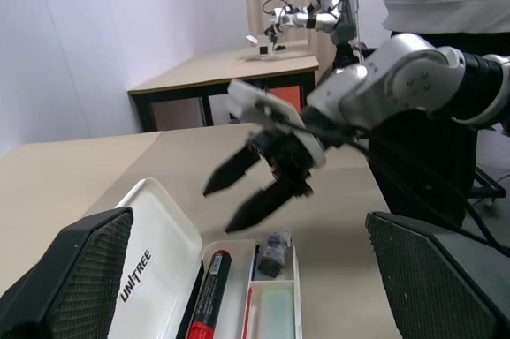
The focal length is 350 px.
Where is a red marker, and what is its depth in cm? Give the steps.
Position in the image: (206, 309)
Opposite edges: (195, 310), (217, 316)
Apparent size = sqrt((217 - 195)^2 + (316 - 310)^2) = 23 px
Actual size: about 1.6 cm
Distance from the camera = focal length * actual size / apparent size = 350 * 1.6 / 23 = 24.3 cm
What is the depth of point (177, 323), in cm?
25.4
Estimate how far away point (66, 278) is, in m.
0.06
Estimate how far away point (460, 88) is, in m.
0.29
